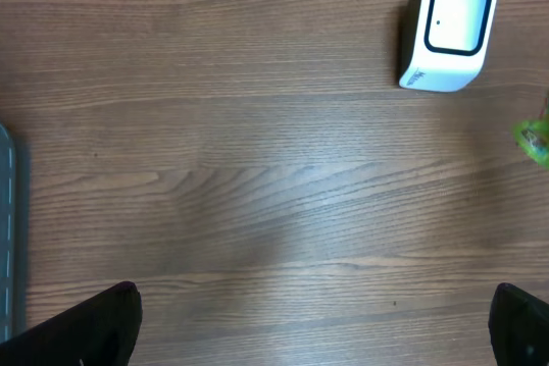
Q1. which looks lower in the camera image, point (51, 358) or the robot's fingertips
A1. Point (51, 358).

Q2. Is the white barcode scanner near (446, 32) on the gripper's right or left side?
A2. right

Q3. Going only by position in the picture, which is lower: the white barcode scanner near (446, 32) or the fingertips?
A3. The fingertips.

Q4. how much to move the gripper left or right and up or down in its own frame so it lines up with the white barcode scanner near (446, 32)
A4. 15.5 cm right / 6.3 cm up.

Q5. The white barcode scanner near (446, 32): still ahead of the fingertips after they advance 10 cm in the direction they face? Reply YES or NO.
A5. YES.

